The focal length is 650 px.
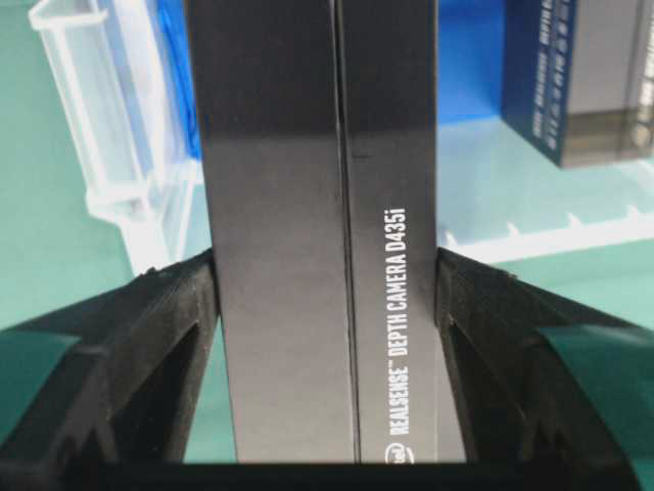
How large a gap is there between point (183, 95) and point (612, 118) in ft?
0.77

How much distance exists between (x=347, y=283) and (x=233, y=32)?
62mm

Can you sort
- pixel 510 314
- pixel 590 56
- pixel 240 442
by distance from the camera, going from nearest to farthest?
pixel 510 314
pixel 240 442
pixel 590 56

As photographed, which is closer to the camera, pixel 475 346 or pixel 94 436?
pixel 94 436

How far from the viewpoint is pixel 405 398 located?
0.539 ft

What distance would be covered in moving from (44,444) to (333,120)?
0.280 feet

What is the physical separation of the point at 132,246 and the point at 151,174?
3.2 centimetres

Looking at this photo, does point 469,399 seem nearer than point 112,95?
Yes

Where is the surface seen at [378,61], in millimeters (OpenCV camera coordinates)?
(13, -38, 137)

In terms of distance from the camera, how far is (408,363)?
0.529 ft

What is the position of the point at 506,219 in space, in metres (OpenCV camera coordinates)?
(0.096, -0.011, 0.326)

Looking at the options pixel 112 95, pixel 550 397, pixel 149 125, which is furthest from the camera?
pixel 149 125

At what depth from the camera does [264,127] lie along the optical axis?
5.54 inches

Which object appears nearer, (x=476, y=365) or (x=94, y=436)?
(x=94, y=436)

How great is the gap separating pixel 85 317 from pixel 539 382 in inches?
2.92

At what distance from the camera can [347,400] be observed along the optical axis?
16.4 centimetres

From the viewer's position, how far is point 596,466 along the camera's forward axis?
7.9cm

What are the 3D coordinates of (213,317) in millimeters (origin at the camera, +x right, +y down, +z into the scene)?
(-25, 19, 161)

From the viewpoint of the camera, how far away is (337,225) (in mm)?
149

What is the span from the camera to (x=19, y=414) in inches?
3.57

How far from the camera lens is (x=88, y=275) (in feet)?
1.49

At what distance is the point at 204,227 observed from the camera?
0.35 m
